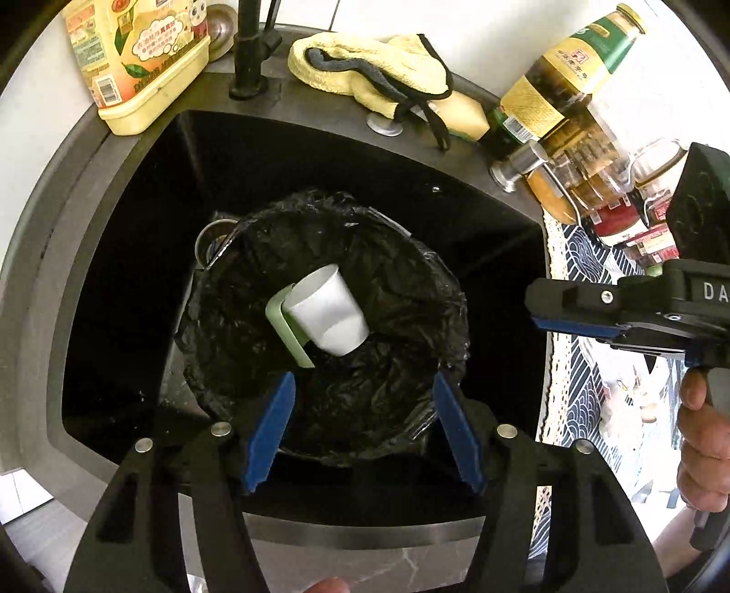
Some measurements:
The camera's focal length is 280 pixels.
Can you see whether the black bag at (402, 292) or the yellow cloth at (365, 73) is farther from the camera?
The black bag, I'd say.
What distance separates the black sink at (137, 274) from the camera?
I'd estimate 205 millimetres.
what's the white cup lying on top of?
The white cup is lying on a light green item inside the black bag.
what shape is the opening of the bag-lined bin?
The opening is roughly round.
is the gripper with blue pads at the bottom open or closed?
It's open, with a wide gap between the two blue pads.
